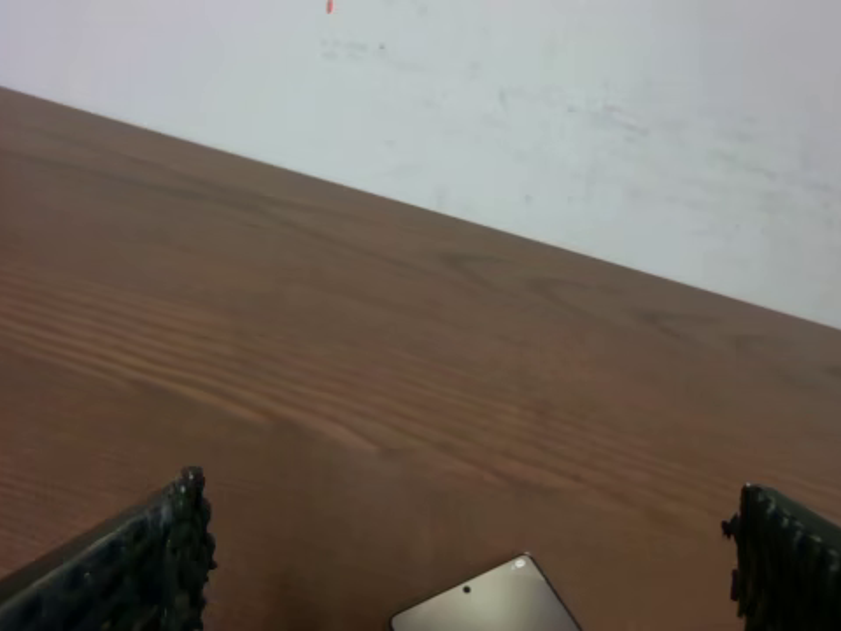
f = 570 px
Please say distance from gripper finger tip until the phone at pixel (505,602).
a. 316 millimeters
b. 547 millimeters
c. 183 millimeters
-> c
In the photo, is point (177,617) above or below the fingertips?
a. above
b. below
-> b
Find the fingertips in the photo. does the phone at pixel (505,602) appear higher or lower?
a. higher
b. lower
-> b
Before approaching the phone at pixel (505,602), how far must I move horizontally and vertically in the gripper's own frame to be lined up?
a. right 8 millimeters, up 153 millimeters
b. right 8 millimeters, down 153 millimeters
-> b
